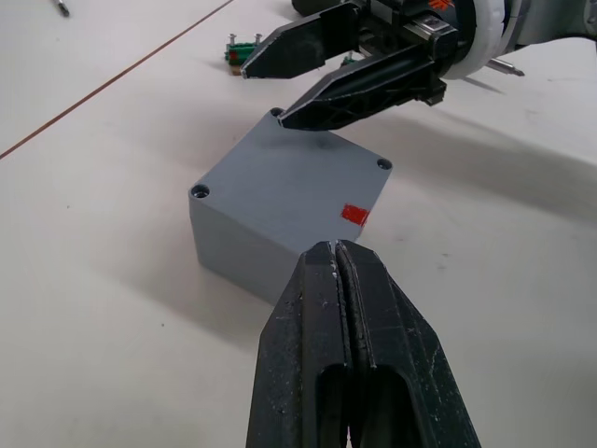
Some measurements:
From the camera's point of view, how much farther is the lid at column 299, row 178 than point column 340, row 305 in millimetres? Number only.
97
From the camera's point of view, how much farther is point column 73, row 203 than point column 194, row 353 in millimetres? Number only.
35
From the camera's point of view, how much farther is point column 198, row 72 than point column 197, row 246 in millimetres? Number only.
114
